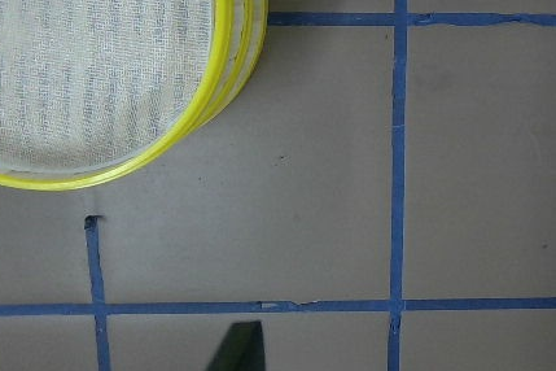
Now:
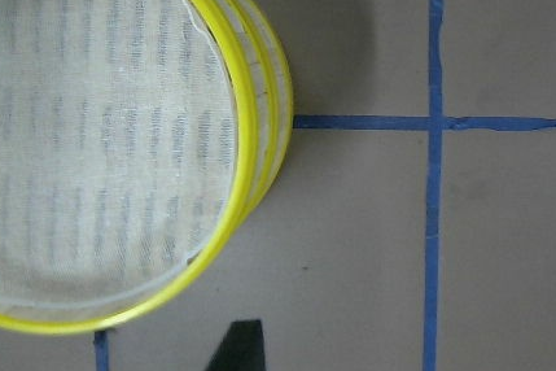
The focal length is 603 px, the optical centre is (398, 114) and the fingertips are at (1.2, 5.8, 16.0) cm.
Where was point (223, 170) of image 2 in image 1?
[202, 45]
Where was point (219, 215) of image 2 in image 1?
[198, 87]
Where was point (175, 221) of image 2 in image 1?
[159, 93]
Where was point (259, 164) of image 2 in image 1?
[235, 40]
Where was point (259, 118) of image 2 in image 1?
out of view
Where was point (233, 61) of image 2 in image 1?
out of view
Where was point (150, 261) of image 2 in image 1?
[137, 131]
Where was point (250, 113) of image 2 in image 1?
out of view
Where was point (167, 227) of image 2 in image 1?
[152, 99]
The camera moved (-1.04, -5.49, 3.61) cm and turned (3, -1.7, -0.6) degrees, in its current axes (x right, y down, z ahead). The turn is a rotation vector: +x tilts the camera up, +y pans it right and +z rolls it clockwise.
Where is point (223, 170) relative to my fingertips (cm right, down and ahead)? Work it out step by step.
Match in image 1: (202, 45)
Lens distortion: small
Without the rotation = (202, 45) rotated by (-3, 1.7, 0.6) degrees = (223, 75)
Shift in y = 75 - 170 = -95 px
Pixels from centre = 75 - 114 = -39 px
Depth = (focal length · move down - pixels from centre · move ahead) / shift = (603 · (-5.49) - (-39) · 3.61) / (-95) = (-3310.47 - (-140.79)) / (-95) = -3169.68 / (-95) = 33.4 cm
Right of the camera = (x - centre x) · depth / focal length = (223 - 398) · 33.4 / 603 = -9.7 cm
Down from the camera = (y - centre y) · depth / focal length = (170 - 114) · 33.4 / 603 = 3.1 cm
From the fingertips = (right, down, depth) - fingertips = (-9.7, 3.1, 33.4) - (1.2, 5.8, 16.0) = (-10.9, -2.7, 17.4) cm
Is that point where the fingertips would close? no
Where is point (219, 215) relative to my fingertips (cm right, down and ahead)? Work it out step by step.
Match in image 1: (198, 87)
Lens distortion: small
Without the rotation = (198, 87) rotated by (-3, 1.7, 0.6) degrees = (218, 117)
Shift in y = 117 - 215 = -98 px
Pixels from centre = 117 - 114 = 3 px
Depth = (focal length · move down - pixels from centre · move ahead) / shift = (603 · (-5.49) - 3 · 3.61) / (-98) = (-3310.47 - 10.83) / (-98) = -3321.3 / (-98) = 33.9 cm
Right of the camera = (x - centre x) · depth / focal length = (219 - 398) · 33.9 / 603 = -10.1 cm
Down from the camera = (y - centre y) · depth / focal length = (215 - 114) · 33.9 / 603 = 5.7 cm
From the fingertips = (right, down, depth) - fingertips = (-10.1, 5.7, 33.9) - (1.2, 5.8, 16.0) = (-11.3, -0.1, 17.9) cm
Is that point where the fingertips would close? no
